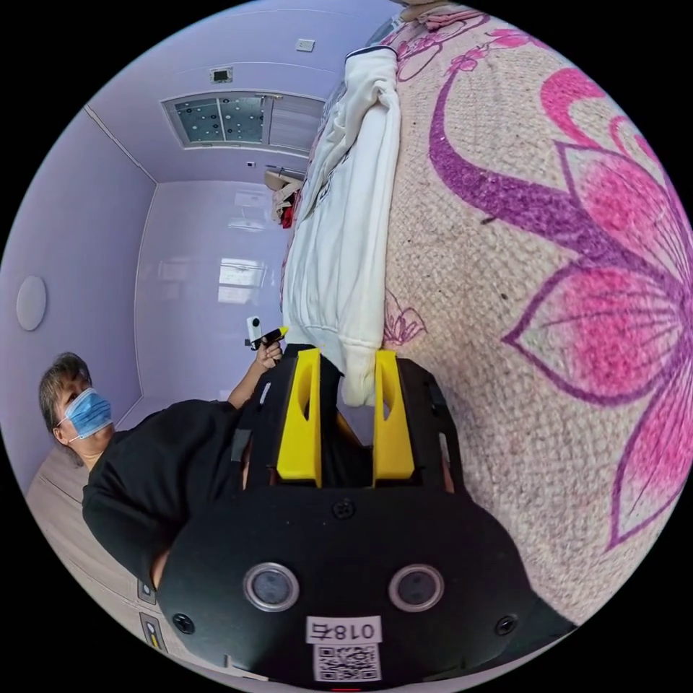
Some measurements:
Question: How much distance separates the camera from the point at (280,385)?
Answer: Around 3.6 in.

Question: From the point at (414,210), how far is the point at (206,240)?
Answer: 110.6 in or so.

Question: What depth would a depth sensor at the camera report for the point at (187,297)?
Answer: Maybe 77.8 in.

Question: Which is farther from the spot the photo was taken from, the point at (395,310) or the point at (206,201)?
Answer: The point at (206,201) is farther.

